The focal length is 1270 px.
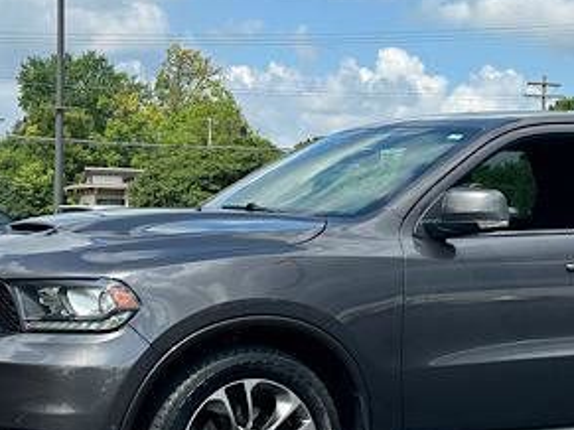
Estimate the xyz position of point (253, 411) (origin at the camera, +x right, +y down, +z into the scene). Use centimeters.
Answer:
(-13, 75, 483)

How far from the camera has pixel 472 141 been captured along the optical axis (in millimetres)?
5430

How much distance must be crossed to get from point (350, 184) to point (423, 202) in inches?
18.7

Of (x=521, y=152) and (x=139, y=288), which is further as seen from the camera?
(x=521, y=152)

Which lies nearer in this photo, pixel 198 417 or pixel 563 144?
pixel 198 417

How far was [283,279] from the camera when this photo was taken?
4820 mm

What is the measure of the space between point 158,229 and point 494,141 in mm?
1520

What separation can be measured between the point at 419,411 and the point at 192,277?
1105 mm

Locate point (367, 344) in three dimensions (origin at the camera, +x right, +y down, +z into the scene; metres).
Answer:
(0.32, 0.51, 4.96)

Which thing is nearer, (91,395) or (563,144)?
(91,395)

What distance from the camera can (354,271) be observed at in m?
4.96

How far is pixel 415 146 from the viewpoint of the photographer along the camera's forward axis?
5611mm

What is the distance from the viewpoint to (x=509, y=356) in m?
5.20

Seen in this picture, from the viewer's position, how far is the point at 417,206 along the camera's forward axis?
5.19 metres

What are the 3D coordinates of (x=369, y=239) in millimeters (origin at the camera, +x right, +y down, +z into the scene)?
(330, 98, 5045)

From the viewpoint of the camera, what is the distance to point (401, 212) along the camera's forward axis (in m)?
5.16

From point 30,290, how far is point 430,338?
1567 mm

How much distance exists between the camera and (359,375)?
16.2 ft

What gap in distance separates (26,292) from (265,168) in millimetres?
2068

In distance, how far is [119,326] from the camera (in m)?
4.59

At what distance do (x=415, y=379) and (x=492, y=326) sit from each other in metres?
0.41
